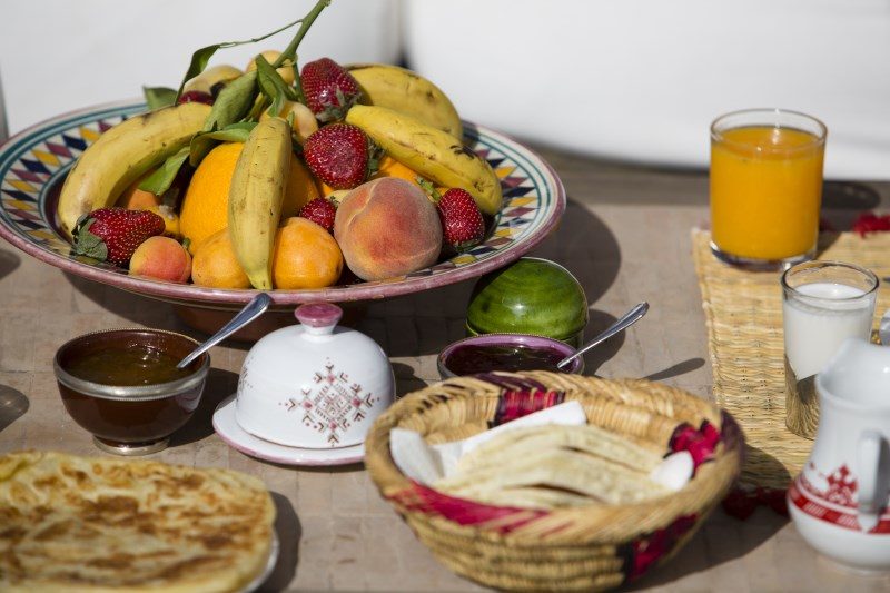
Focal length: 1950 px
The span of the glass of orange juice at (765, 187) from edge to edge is 0.3 ft.
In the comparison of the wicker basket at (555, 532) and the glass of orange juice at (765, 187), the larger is the wicker basket.
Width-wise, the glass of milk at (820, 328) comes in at 0.2 ft.
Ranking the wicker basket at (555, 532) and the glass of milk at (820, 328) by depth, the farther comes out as the glass of milk.
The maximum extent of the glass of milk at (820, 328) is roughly 0.4 ft.
